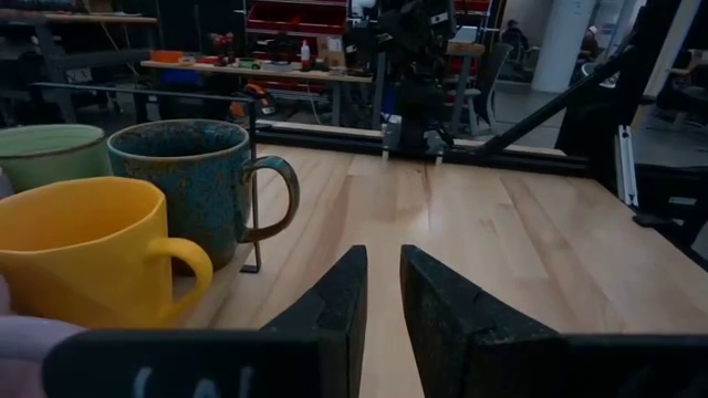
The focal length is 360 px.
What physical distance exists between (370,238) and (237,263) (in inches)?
7.19

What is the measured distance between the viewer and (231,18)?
11.376 ft

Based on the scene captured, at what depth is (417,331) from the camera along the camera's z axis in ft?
0.288

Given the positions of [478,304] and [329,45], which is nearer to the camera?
[478,304]

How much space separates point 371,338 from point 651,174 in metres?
0.685

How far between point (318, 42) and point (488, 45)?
4.461ft

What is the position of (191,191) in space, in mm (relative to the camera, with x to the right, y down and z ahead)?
(-115, -7, 249)

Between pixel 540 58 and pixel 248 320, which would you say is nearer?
pixel 248 320

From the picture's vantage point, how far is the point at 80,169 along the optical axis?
274 millimetres

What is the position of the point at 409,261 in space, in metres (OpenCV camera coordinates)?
(0.014, 0.015, 0.093)

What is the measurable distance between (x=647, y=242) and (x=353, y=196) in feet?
1.376

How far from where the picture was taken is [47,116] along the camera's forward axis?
9.592 ft

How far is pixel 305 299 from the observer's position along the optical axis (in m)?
0.071

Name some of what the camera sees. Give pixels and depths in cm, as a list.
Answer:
- orange-yellow mug (90, 249): 17.4 cm
- dark brown speckled mug (181, 181): 24.4 cm
- pale green mug (50, 149): 28.2 cm

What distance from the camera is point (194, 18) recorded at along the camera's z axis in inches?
136.34

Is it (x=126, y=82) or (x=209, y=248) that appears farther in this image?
(x=126, y=82)

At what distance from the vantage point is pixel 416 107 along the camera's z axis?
2.243 ft

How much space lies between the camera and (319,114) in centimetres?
342.9
